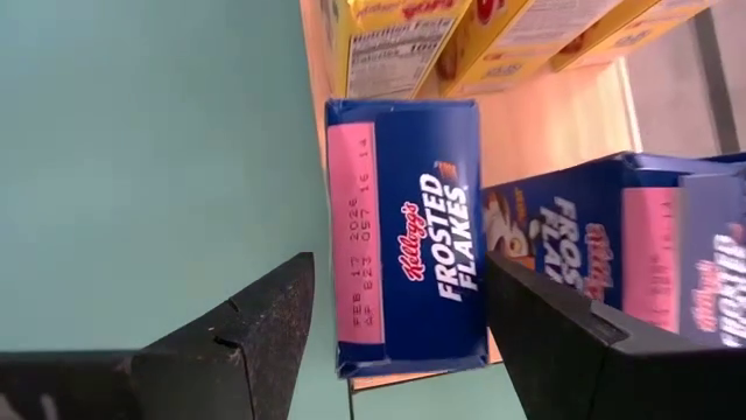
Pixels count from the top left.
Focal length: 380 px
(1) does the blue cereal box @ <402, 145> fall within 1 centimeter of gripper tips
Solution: no
